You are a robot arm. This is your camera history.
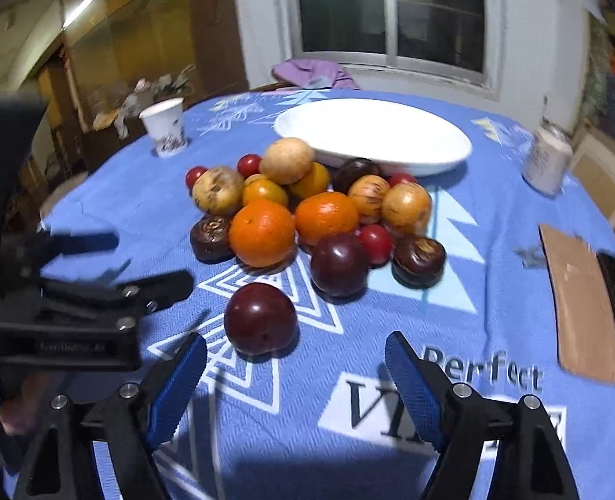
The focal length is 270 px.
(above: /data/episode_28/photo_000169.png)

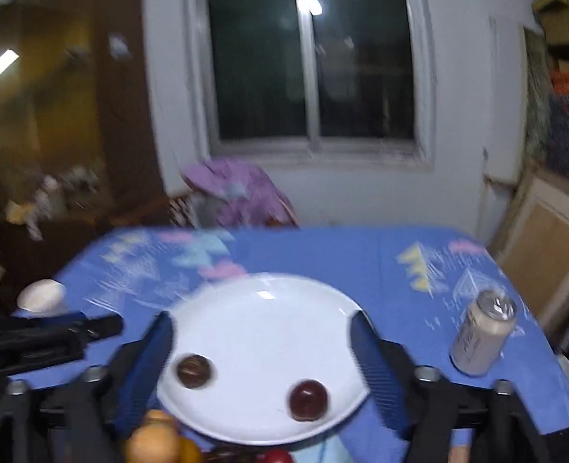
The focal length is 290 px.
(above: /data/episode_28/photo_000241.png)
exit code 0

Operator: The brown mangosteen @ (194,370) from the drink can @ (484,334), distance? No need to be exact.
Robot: The brown mangosteen @ (194,370) and the drink can @ (484,334) are 310 mm apart.
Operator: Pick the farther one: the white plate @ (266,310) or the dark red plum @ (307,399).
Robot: Ranking the white plate @ (266,310) and the dark red plum @ (307,399) by depth, the farther comes out as the white plate.
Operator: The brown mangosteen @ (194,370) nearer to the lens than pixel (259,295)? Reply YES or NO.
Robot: YES.
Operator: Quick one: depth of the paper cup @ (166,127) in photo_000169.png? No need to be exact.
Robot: The range from the camera to the paper cup @ (166,127) in photo_000169.png is 344 mm.
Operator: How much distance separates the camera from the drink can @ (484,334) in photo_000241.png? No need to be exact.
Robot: Seen from the camera, the drink can @ (484,334) in photo_000241.png lies at a depth of 239 mm.
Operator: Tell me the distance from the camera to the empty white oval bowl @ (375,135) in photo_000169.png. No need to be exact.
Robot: From the lens, the empty white oval bowl @ (375,135) in photo_000169.png is about 353 mm away.
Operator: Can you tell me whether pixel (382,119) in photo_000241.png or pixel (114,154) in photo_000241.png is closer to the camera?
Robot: Of pixel (382,119) in photo_000241.png and pixel (114,154) in photo_000241.png, the lower depth value goes to pixel (114,154) in photo_000241.png.
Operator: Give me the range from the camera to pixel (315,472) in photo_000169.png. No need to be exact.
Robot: From where the picture was taken, pixel (315,472) in photo_000169.png is about 94 mm away.
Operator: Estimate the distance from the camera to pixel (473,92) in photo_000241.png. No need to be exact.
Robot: The camera's distance to pixel (473,92) in photo_000241.png comes out to 1040 mm.
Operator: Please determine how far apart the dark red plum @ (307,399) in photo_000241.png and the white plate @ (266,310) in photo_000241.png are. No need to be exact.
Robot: The straight-line distance between the dark red plum @ (307,399) in photo_000241.png and the white plate @ (266,310) in photo_000241.png is 175 mm.
